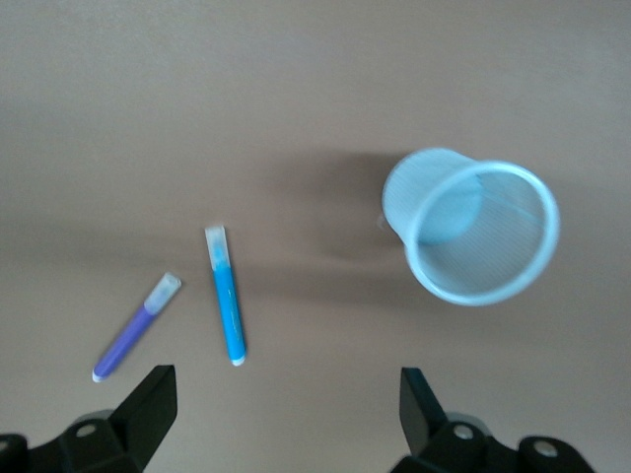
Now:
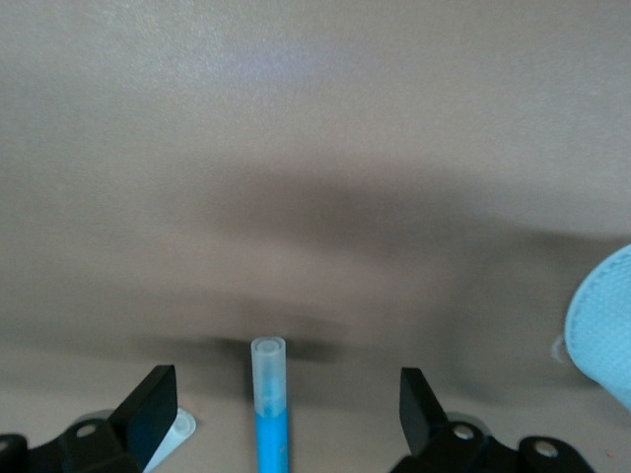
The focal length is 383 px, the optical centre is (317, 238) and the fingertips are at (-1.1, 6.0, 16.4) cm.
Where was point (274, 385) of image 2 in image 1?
[220, 252]
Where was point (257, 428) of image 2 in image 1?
[215, 279]
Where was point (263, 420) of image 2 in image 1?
[217, 273]
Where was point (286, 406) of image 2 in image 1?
[231, 267]
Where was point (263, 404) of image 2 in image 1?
[216, 264]
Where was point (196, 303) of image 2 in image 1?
[173, 208]
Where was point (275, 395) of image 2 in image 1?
[221, 258]
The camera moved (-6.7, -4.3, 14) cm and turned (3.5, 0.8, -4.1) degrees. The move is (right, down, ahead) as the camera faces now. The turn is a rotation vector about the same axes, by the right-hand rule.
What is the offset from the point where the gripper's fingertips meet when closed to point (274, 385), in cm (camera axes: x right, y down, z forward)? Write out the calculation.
In image 1: (220, 252)
Lens distortion: small
Corrected for the turn = (220, 252) rotated by (-3.5, -0.8, 4.1) degrees = (212, 268)
Parallax in y = 268 − 385 = -117 px
Pixels from centre = 268 − 238 = 30 px
Depth = (focal length × move down − pixels from centre × move ahead) / parallax = (383 × (-4.3) − 30 × 14) / (-117) = (-1646.9 − 420) / (-117) = -2066.9 / (-117) = 17.7 cm
Right of the camera = (x − centre x) × depth / focal length = (274 − 317) × 17.7 / 383 = -2.0 cm
Down from the camera = (y − centre y) × depth / focal length = (385 − 238) × 17.7 / 383 = 6.8 cm
Offset = (right, down, depth) − fingertips = (-2.0, 6.8, 17.7) − (-1.1, 6.0, 16.4) = (-0.9, 0.8, 1.3) cm
If I closed now, would that point be between the fingertips? maybe
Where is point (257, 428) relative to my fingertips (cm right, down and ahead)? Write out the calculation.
In image 1: (215, 279)
Lens distortion: small
Corrected for the turn = (215, 279) rotated by (-3.5, -0.8, 4.1) degrees = (205, 295)
Parallax in y = 295 − 428 = -133 px
Pixels from centre = 295 − 238 = 57 px
Depth = (focal length × move down − pixels from centre × move ahead) / parallax = (383 × (-4.3) − 57 × 14) / (-133) = (-1646.9 − 798) / (-133) = -2444.9 / (-133) = 18.4 cm
Right of the camera = (x − centre x) × depth / focal length = (257 − 317) × 18.4 / 383 = -2.9 cm
Down from the camera = (y − centre y) × depth / focal length = (428 − 238) × 18.4 / 383 = 9.1 cm
Offset = (right, down, depth) − fingertips = (-2.9, 9.1, 18.4) − (-1.1, 6.0, 16.4) = (-1.8, 3.1, 2.0) cm
If I closed now, would that point be between the fingertips? no
